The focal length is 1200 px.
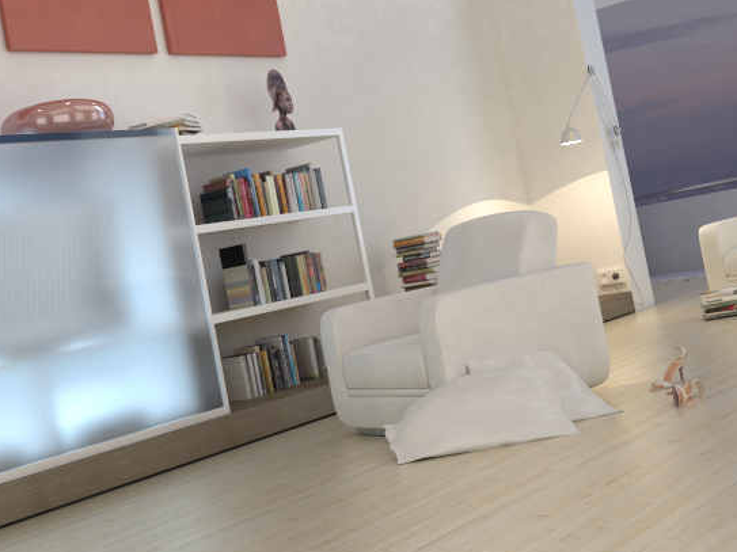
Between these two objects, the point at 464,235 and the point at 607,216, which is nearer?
the point at 464,235

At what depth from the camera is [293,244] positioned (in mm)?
7319

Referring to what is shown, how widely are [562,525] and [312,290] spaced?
374 centimetres

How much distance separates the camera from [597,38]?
30.9 feet

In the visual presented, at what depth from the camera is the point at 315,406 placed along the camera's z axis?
6.19 metres

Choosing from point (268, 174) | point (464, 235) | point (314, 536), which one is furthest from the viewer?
point (268, 174)

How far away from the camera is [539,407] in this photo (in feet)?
15.1

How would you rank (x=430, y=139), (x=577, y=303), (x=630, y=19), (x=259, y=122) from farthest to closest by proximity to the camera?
(x=630, y=19)
(x=430, y=139)
(x=259, y=122)
(x=577, y=303)

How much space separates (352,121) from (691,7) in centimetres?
913

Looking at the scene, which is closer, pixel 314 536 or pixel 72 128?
pixel 314 536

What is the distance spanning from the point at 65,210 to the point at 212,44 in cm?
216

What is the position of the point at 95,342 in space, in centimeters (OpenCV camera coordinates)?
(-118, 29, 515)

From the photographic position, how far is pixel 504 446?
4.47 metres

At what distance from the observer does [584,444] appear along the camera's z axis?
4246mm

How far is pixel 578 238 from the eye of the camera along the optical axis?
9413 millimetres

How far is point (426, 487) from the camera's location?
3.97m

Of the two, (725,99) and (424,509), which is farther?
(725,99)

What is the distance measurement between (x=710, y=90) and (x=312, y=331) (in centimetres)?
997

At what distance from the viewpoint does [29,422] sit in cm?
482

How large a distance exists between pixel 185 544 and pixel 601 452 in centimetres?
139

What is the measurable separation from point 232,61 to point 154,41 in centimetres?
67

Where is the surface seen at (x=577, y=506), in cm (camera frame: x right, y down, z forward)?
(56, 62, 335)

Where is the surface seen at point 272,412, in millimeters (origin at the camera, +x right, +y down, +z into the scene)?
(-475, 672, 5923)
